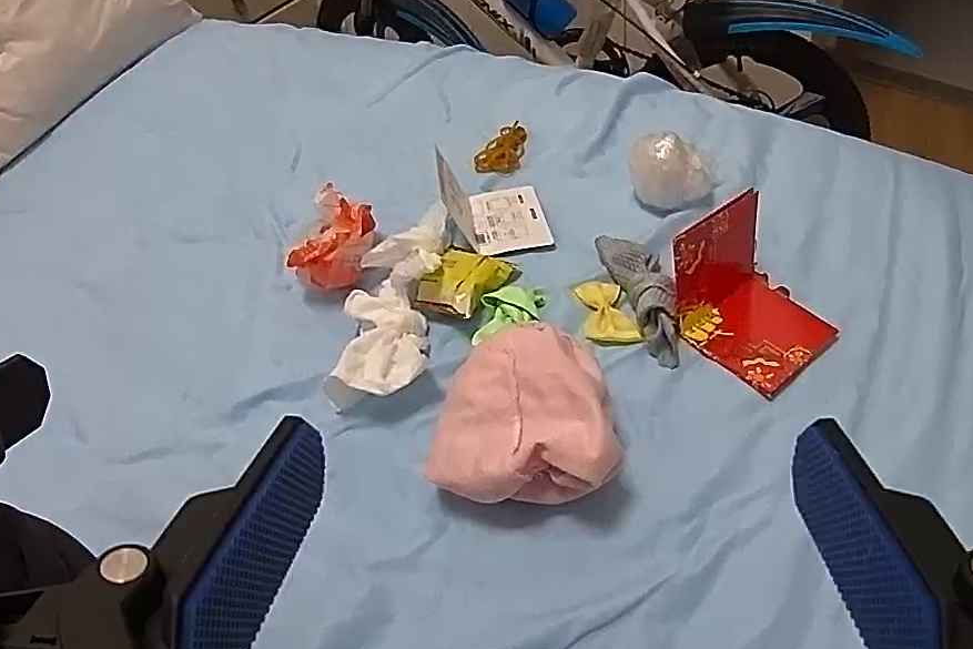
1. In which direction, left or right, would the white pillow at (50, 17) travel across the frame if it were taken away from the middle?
left
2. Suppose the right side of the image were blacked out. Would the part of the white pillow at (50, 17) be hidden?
no
